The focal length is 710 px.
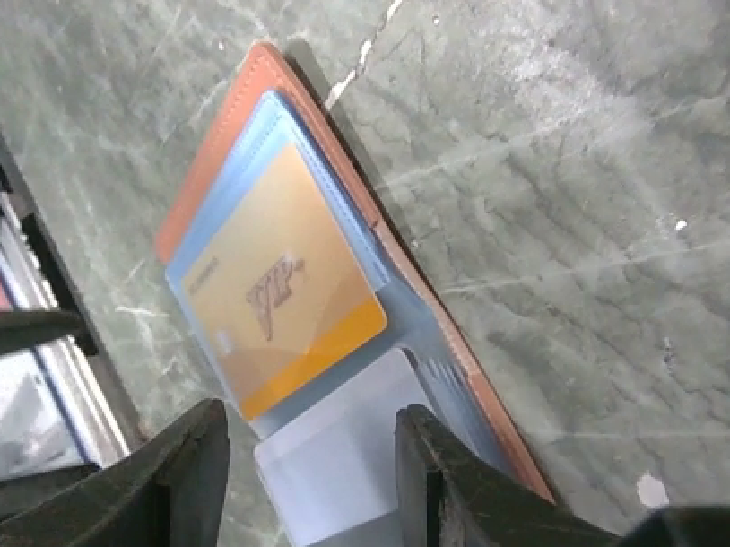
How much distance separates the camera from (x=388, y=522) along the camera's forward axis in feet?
0.594

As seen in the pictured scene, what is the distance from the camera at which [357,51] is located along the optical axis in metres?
0.173

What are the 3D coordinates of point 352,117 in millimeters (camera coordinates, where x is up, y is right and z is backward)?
(39, -3, -179)

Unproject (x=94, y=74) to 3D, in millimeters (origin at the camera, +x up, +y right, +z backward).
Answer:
(77, -106, -277)

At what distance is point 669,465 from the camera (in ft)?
0.449

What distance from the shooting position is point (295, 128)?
0.179 m

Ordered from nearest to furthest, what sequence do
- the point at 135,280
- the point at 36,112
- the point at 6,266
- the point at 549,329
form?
1. the point at 549,329
2. the point at 135,280
3. the point at 36,112
4. the point at 6,266

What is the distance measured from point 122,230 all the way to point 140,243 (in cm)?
1.4

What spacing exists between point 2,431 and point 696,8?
625 millimetres

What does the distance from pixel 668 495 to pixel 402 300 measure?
0.232 ft

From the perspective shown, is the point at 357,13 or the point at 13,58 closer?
the point at 357,13

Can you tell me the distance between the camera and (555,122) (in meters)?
0.140

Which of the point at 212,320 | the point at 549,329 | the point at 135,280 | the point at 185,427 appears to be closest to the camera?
the point at 185,427

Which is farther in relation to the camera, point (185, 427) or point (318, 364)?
point (318, 364)

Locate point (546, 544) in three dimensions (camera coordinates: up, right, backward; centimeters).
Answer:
(-2.7, 1.8, -6.9)

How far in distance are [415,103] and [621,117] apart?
0.162ft

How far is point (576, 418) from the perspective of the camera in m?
0.150

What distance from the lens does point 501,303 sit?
0.158 m

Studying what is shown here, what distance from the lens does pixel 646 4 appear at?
0.123 meters

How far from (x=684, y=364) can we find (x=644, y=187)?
3.3 centimetres

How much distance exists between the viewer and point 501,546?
0.069 metres

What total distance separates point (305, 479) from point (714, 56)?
0.151 meters

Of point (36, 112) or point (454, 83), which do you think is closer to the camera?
point (454, 83)
